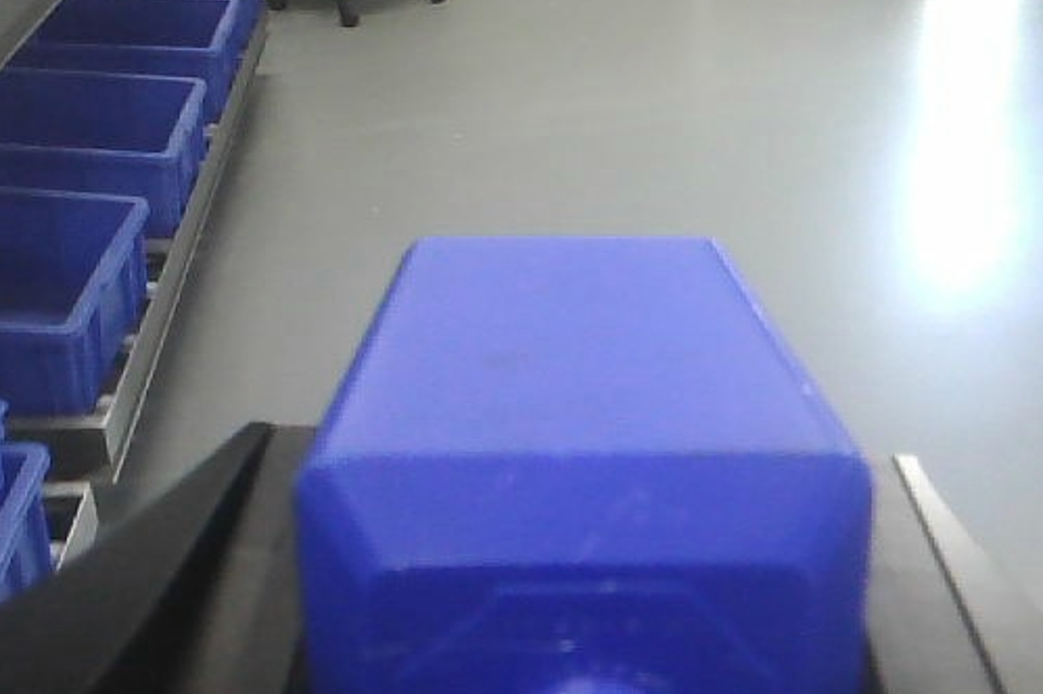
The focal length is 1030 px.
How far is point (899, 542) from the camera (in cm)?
9.8
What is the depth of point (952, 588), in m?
0.09
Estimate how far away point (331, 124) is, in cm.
272.5
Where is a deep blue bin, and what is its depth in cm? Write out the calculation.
Pixel: (586, 498)
Endpoints: (299, 538), (868, 538)
Size in pixels = 868 - 299 = 569 px
Real size ≈ 4.4 cm
Depth = focal length * real size / size in pixels = 1030 * 4.4 / 569 = 8.0 cm
